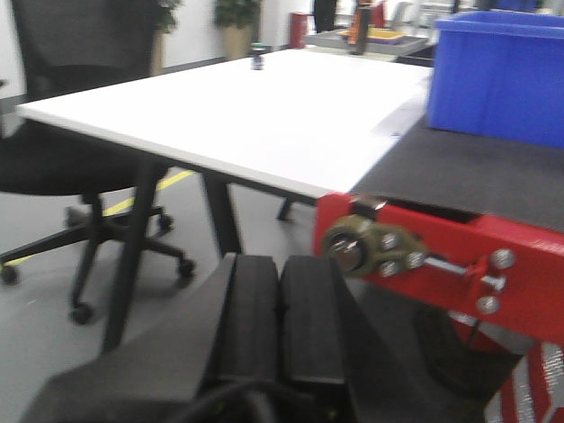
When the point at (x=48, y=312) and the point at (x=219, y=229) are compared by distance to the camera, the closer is the point at (x=219, y=229).
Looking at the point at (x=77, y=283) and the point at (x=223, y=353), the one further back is the point at (x=77, y=283).
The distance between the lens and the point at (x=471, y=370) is 138.5 cm.
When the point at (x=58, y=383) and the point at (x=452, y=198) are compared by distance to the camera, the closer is the point at (x=58, y=383).
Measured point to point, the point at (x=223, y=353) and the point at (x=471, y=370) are 149.5 cm apart.
